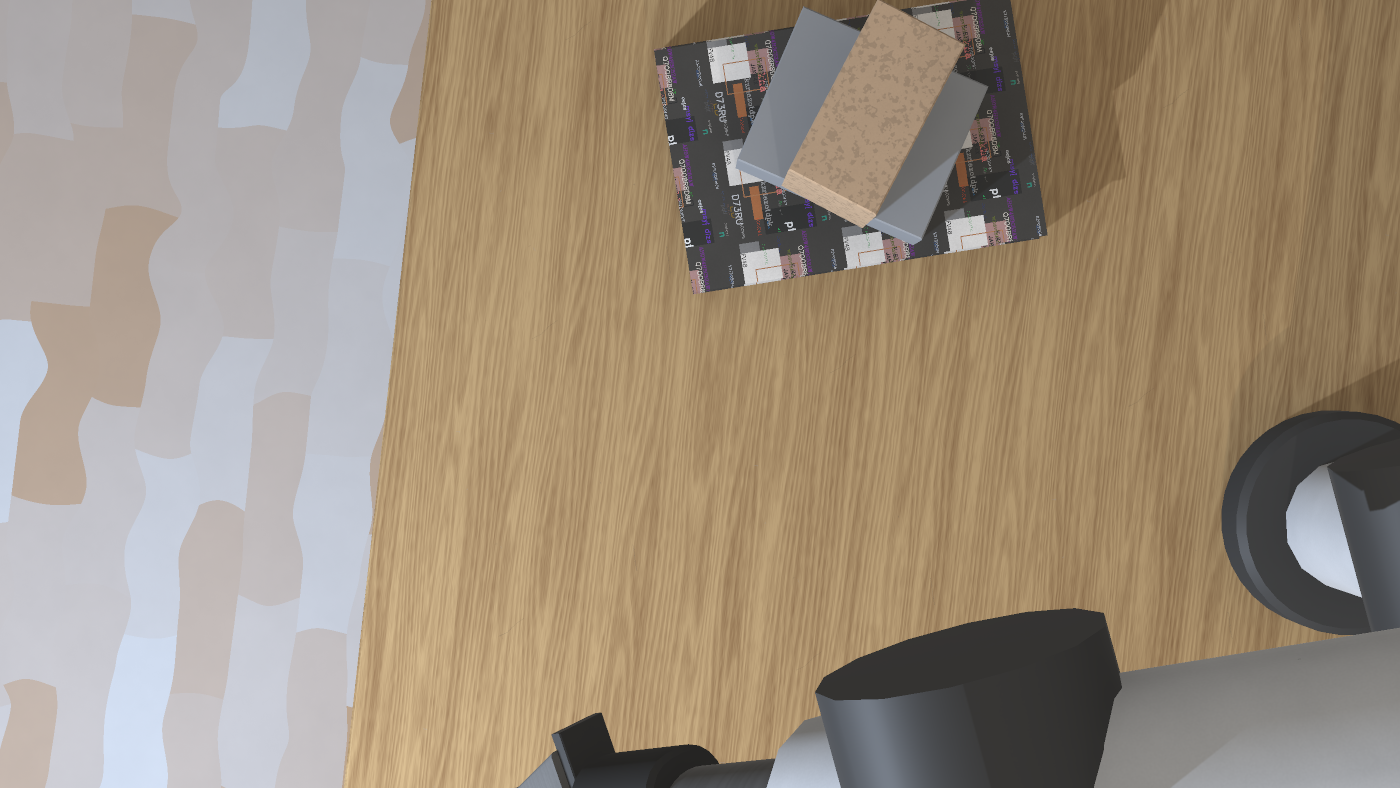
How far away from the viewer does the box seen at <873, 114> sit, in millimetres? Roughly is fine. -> 820 mm
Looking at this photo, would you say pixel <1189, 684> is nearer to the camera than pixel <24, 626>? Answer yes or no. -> yes
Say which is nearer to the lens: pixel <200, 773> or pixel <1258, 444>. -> pixel <1258, 444>
